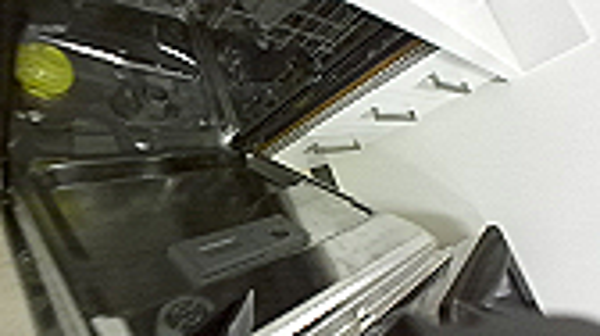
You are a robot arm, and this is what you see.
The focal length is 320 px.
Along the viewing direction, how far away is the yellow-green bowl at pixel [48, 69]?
Seen from the camera, the yellow-green bowl at pixel [48, 69] lies at a depth of 74.9cm.
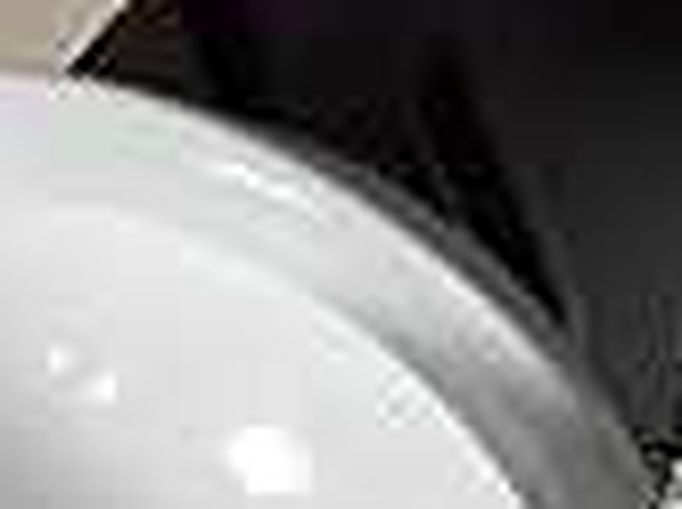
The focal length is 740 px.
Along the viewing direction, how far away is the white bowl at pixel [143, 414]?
Seen from the camera, the white bowl at pixel [143, 414] lies at a depth of 18.6cm.
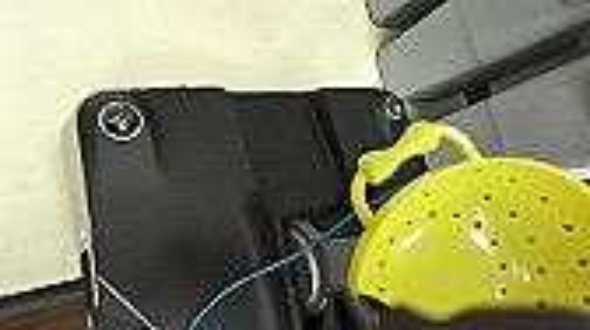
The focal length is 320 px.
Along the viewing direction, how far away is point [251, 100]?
Seen from the camera, point [251, 100] lies at a depth of 58.8cm.
